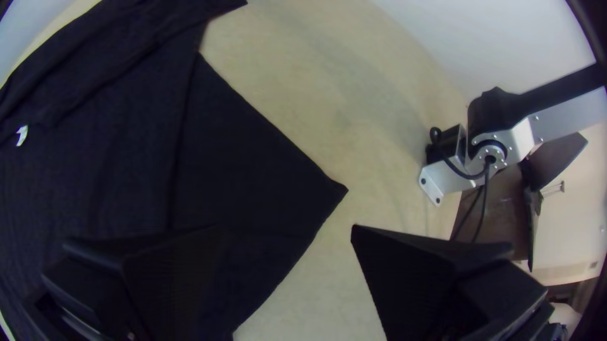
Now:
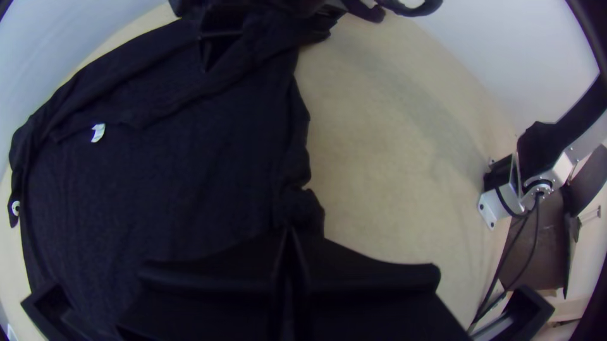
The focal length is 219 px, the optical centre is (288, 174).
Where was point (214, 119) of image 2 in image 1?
[113, 105]
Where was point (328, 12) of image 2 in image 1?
out of view
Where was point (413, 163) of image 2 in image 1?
[332, 134]
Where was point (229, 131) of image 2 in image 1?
[125, 116]
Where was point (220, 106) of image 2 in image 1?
[120, 91]
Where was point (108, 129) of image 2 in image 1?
[30, 131]
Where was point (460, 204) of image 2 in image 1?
[395, 179]
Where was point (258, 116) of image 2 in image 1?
[154, 96]
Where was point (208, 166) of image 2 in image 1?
[106, 157]
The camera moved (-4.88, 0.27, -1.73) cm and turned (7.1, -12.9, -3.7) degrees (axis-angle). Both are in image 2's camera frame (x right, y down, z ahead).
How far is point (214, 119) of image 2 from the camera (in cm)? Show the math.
Same point in image 1: (113, 105)
Lens distortion: too large to triangulate
Depth by eye ≈ 20.6 cm
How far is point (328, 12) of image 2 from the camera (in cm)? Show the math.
Same point in image 1: out of view, so can't triangulate
Depth by eye ≈ 16.0 cm
